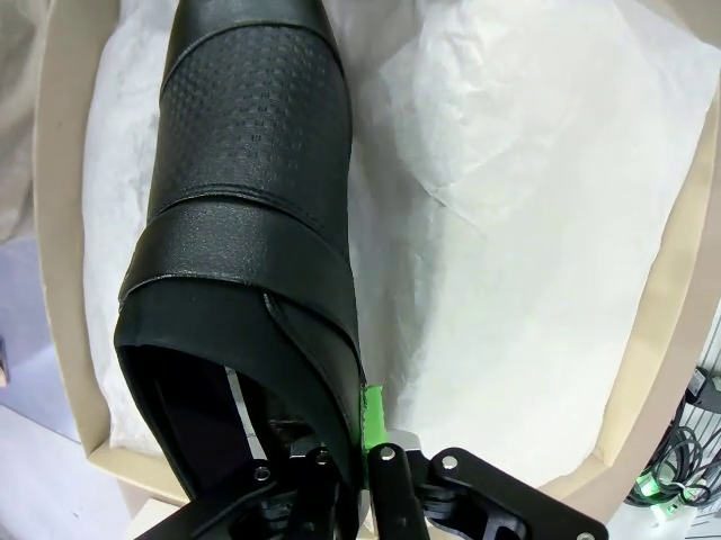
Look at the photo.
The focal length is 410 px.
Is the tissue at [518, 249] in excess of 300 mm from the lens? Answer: No.
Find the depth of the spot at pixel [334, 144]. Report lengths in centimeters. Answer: 12.2 cm.
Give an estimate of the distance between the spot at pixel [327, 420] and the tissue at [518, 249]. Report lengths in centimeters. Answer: 12.3 cm.
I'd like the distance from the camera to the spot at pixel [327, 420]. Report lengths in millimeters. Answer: 94 mm.
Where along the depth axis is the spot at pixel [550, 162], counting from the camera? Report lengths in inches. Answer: 6.6 in.
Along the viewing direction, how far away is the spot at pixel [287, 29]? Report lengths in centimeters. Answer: 11.1 cm.
